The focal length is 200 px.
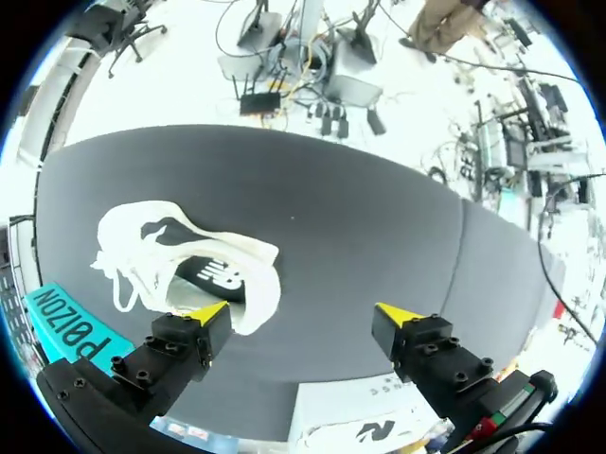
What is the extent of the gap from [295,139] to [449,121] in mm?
1579

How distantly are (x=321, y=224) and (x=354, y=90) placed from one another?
0.830 meters

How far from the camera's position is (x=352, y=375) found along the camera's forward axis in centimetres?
29.7

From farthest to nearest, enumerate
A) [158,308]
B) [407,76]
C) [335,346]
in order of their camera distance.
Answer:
[407,76], [335,346], [158,308]

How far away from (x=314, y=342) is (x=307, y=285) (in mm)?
102

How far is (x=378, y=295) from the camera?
0.284m

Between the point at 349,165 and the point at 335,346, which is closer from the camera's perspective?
the point at 349,165

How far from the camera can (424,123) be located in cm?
104.2

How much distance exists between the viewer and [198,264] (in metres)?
0.242

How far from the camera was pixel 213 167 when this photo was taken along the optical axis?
23.8cm

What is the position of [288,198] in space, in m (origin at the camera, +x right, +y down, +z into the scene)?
(-0.020, -0.044, 0.254)

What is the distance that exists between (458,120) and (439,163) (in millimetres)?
558

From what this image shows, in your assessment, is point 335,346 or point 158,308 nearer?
point 158,308

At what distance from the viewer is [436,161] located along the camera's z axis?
1.074 m

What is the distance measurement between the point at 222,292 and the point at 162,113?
1292 mm

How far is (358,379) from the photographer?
0.291 m

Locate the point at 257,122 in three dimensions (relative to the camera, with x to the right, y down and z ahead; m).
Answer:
(-0.225, -0.530, 0.843)

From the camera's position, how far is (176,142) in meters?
0.227

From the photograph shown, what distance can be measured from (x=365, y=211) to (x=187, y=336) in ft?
0.836

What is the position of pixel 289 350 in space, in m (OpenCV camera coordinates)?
(-0.023, 0.187, 0.277)

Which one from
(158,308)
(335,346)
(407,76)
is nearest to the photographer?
(158,308)

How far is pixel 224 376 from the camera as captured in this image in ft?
0.889

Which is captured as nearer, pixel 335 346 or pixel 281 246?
pixel 281 246
